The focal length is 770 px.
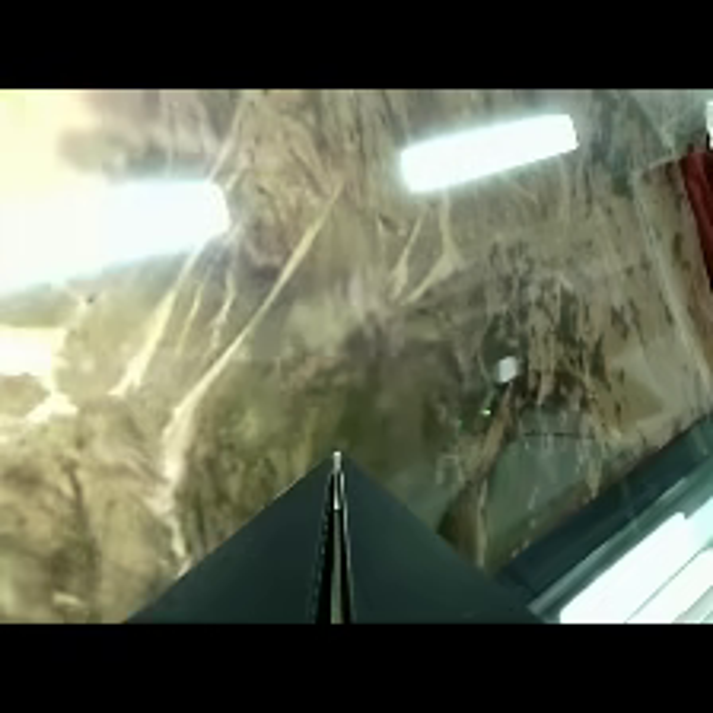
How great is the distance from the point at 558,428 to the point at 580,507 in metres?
0.079

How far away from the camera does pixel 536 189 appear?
69.0 centimetres

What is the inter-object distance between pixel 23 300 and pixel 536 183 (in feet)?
1.526

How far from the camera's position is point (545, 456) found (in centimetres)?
68.3

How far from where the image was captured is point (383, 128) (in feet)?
1.938

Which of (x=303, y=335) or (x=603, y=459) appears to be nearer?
(x=303, y=335)

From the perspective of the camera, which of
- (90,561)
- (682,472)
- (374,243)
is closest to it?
(90,561)

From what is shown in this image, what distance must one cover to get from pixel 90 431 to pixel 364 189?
0.901ft

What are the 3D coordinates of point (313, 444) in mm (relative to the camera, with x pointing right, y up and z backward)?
(-13, -52, -525)

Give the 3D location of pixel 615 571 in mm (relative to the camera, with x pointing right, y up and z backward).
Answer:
(256, -184, -692)

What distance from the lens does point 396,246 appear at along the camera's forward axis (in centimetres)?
59.0

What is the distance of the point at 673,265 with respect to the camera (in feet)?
2.660

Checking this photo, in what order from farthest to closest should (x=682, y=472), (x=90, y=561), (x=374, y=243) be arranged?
(x=682, y=472), (x=374, y=243), (x=90, y=561)

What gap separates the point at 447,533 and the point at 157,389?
0.269 metres

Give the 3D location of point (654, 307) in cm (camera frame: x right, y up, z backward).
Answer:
(33.2, 6.4, -78.9)

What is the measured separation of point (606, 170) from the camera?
0.752m

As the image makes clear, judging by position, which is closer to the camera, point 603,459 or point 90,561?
point 90,561

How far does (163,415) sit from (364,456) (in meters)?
0.162

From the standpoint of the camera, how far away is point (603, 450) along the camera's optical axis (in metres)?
0.730

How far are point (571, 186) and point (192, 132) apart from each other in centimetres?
38.7

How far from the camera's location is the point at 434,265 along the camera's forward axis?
613 mm

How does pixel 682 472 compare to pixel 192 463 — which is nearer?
pixel 192 463

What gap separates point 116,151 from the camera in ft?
1.522
